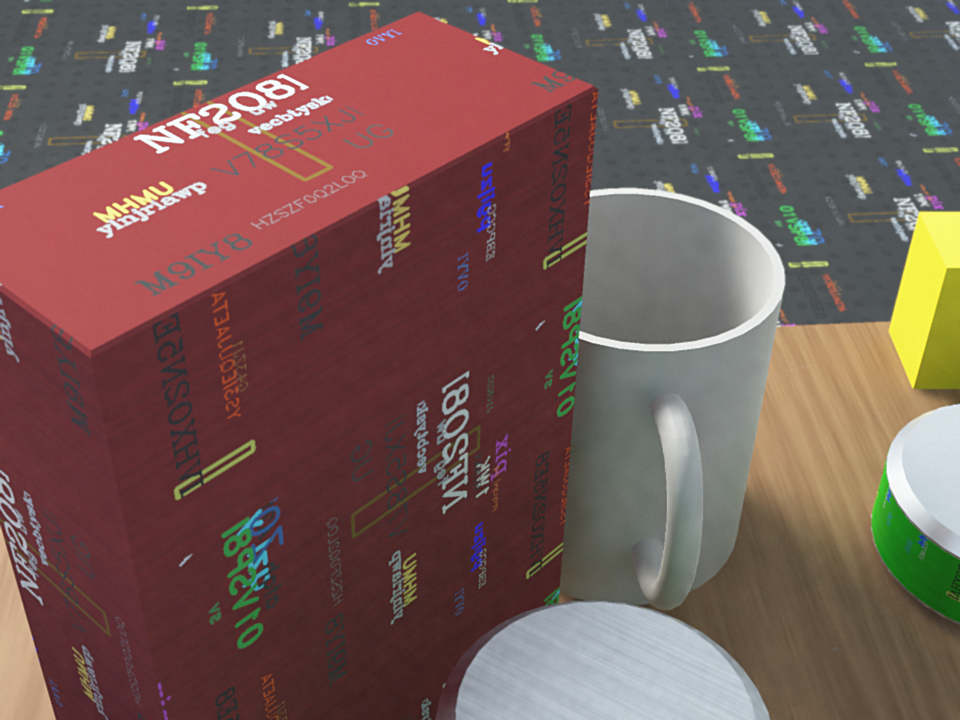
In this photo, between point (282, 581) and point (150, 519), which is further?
point (282, 581)

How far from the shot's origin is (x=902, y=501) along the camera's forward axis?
0.441 m

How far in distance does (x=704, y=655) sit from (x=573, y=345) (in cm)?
10.9

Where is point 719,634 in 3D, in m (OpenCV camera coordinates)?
(0.077, 0.088, 0.437)

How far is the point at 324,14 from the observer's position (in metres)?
3.009

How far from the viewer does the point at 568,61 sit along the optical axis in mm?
2849

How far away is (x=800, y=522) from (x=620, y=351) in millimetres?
134

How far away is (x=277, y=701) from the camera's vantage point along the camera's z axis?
1.084 feet

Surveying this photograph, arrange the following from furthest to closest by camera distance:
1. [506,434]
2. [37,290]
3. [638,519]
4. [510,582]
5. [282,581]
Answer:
[638,519] > [510,582] > [506,434] > [282,581] > [37,290]

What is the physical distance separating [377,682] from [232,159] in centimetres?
15.0

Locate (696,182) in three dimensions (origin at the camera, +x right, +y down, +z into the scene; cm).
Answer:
(39.2, -32.1, 247.9)

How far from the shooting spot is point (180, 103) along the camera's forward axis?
2.680m

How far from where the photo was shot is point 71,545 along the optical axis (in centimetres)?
28.9

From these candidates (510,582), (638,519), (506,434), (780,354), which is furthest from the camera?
(780,354)

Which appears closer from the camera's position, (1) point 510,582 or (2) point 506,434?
(2) point 506,434

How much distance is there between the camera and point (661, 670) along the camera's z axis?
0.273 m

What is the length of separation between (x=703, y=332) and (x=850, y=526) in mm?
86

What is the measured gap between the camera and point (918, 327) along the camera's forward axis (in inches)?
20.84

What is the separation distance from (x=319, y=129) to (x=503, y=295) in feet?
0.197

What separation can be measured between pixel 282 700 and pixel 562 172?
144 mm

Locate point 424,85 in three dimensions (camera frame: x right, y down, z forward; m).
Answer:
(-0.013, -0.063, 0.315)

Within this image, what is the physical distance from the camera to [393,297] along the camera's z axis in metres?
0.293

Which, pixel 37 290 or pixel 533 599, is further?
pixel 533 599
